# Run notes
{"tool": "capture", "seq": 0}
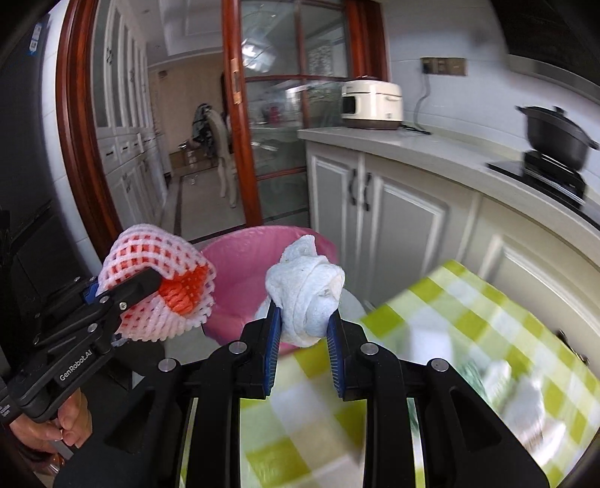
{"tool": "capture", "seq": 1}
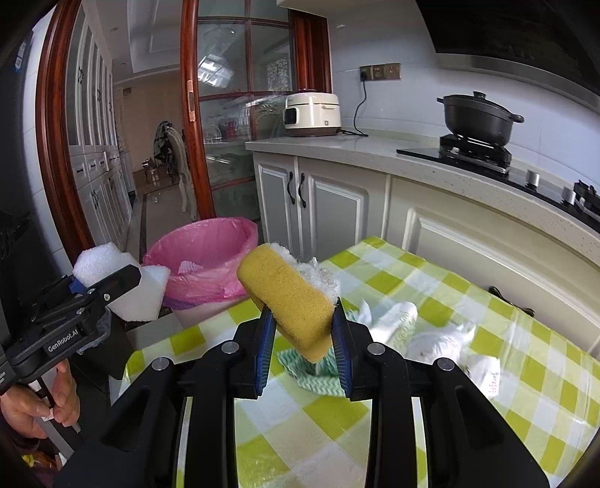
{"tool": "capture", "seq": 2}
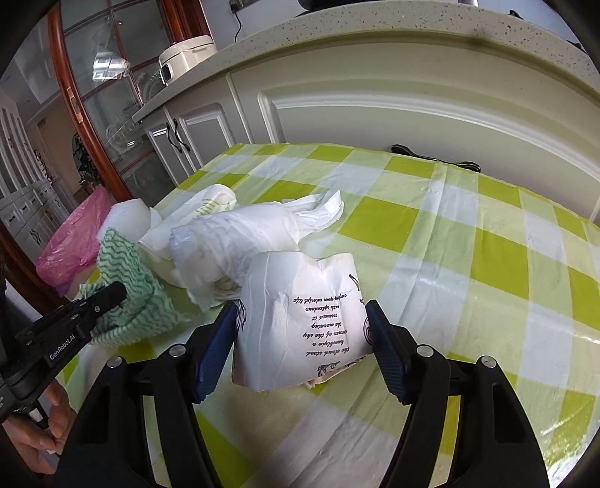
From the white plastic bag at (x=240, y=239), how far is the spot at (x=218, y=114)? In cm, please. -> Roughly 48 cm.
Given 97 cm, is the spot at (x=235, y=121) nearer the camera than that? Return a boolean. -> True
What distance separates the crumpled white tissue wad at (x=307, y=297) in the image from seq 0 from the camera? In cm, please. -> Roughly 11 cm.
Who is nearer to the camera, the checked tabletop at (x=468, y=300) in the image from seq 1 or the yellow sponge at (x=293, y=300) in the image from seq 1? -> The yellow sponge.
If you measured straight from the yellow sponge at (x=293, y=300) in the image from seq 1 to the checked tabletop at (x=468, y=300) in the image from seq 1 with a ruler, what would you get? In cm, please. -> Roughly 39 cm.
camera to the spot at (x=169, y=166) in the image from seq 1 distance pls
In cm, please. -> Roughly 205 cm.
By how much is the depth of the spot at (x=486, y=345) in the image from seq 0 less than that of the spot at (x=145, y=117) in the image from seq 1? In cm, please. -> 331 cm.
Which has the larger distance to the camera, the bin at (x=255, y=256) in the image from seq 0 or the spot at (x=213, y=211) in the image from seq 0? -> The spot at (x=213, y=211) in the image from seq 0.
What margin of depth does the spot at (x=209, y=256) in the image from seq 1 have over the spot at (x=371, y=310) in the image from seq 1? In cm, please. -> Roughly 21 cm.
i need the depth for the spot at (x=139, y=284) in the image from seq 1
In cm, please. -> Roughly 16 cm.
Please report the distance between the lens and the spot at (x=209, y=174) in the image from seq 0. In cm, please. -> Roughly 369 cm.
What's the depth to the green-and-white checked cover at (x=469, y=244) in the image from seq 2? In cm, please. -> Roughly 15 cm.
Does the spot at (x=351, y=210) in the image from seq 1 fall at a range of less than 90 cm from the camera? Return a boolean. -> True
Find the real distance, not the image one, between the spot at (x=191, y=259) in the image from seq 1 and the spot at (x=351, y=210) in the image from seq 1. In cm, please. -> Roughly 46 cm.
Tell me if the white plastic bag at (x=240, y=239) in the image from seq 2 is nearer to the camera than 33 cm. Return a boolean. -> True
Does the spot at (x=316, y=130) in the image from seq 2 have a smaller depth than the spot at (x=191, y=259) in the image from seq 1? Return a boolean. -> True
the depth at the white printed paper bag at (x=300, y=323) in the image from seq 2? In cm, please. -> Roughly 9 cm.
